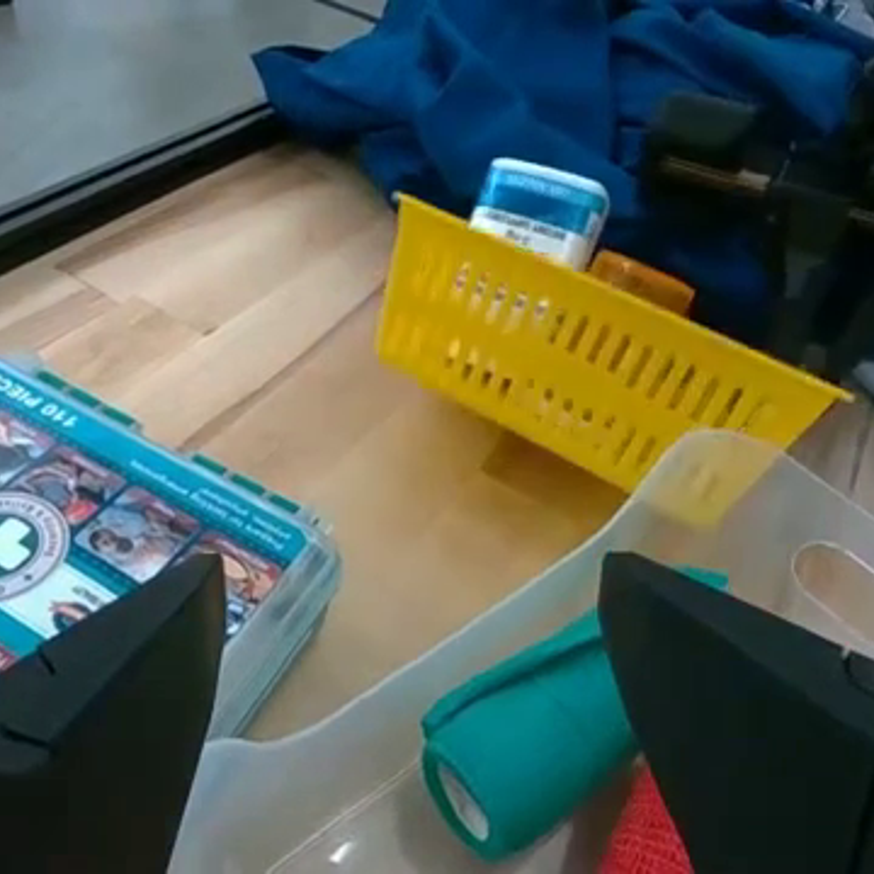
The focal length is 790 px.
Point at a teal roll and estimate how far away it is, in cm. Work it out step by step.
Pixel: (530, 741)
Edge pixels: (493, 669), (573, 810)
Size in the image = sqrt((573 - 493)^2 + (810 - 669)^2) = 162 px
Real size: about 4.0 cm
Distance from the camera = focal length * real size / size in the image = 790 * 4.0 / 162 = 19.5 cm
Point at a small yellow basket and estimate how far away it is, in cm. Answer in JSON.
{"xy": [579, 365], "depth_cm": 25.5}
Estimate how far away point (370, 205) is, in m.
0.437
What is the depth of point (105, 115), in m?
2.270
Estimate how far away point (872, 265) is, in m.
0.292
